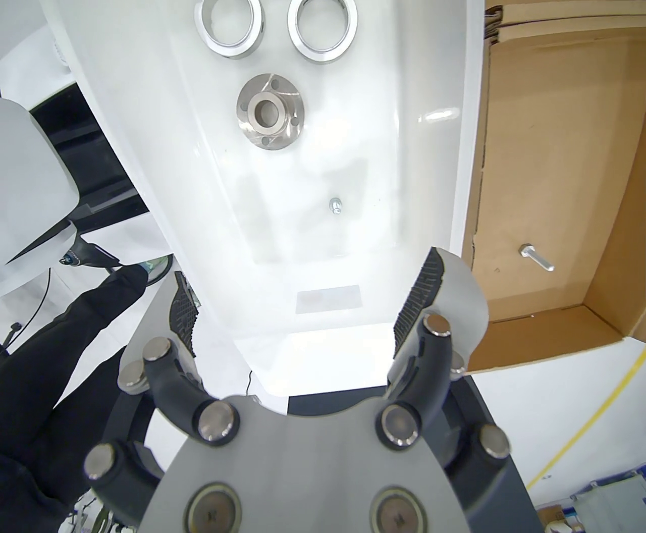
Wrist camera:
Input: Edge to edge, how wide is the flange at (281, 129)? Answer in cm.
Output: 5.5 cm
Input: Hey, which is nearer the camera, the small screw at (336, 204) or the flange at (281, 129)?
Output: the flange
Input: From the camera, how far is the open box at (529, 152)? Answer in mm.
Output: 209 mm
